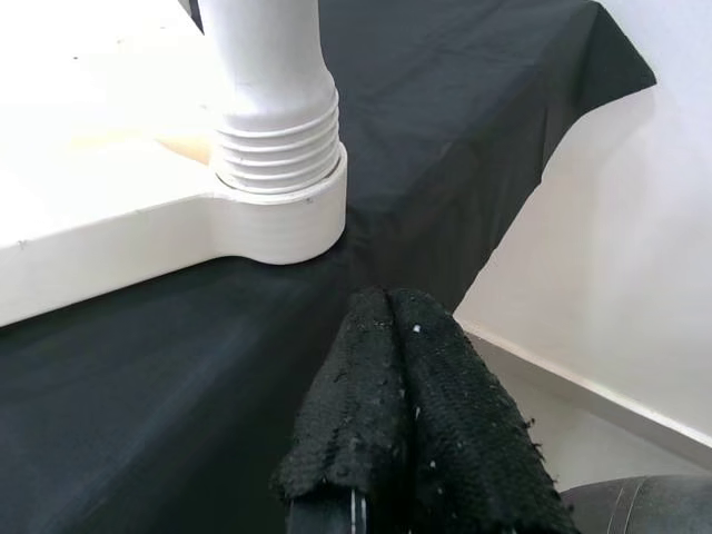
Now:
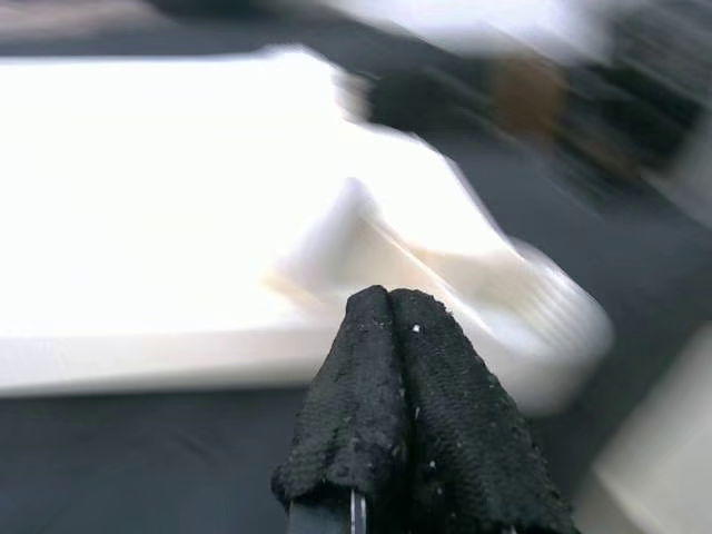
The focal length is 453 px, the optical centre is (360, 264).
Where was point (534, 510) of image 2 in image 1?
on the gripper
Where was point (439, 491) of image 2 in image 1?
on the gripper
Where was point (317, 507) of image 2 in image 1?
on the gripper
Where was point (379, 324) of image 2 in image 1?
on the gripper
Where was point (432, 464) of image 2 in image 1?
on the gripper
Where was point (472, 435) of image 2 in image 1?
on the gripper
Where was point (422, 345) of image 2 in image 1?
on the gripper
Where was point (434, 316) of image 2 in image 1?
on the gripper
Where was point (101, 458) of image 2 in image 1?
out of view
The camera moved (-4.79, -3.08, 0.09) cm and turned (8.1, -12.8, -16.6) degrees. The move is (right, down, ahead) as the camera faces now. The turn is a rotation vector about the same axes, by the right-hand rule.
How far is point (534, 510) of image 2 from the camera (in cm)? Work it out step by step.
Match in image 1: it moves with the camera, so can't triangulate
Depth by eye ≈ 5.1 cm
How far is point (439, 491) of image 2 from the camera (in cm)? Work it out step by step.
Match in image 1: it moves with the camera, so can't triangulate
Depth by eye ≈ 5.7 cm
